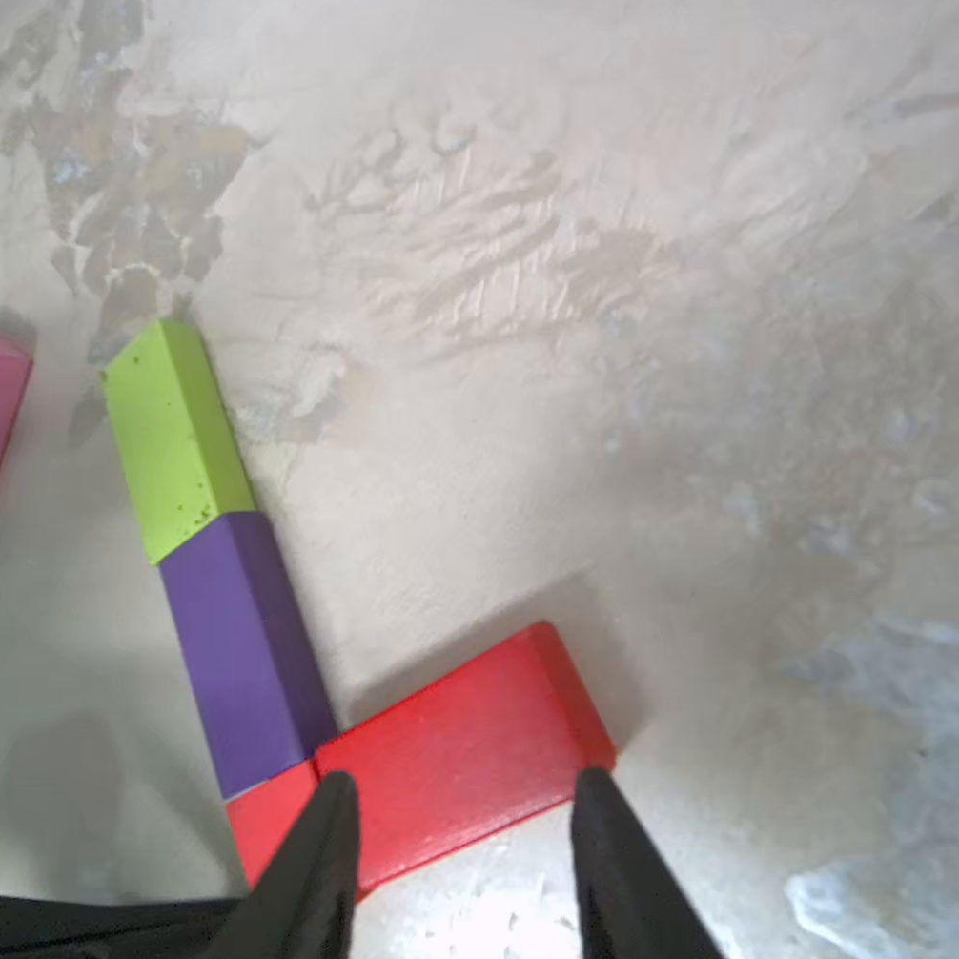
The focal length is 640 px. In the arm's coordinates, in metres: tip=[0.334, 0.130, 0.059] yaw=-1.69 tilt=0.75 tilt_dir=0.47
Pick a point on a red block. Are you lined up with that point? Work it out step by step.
Red block: pixel (472, 755)
Where the gripper would land if lowered vertically: (545, 757)
Gap right in the picture ≈ -0.016 m
Gap up in the picture ≈ -0.002 m
Picture right, in the arm's axes = (cos(yaw), sin(yaw)) = (cos(-1.69), sin(-1.69)) = (-0.119, -0.993)
Picture up, in the arm's axes = (-sin(yaw), cos(yaw)) = (0.993, -0.119)
Move = gap right * picture right + gap up * picture up = -0.016 * (-0.119, -0.993) + (-0.002) * (0.993, -0.119) = (0.000, 0.016) m
Goal = tip + move = (0.334, 0.130) + (0.000, 0.016) = (0.334, 0.146) m
Distance to move = sqrt(0.000^2 + 0.016^2) = 0.016 m
Lined up (within 0.02 m)? 0.016 < 0.02, so yes
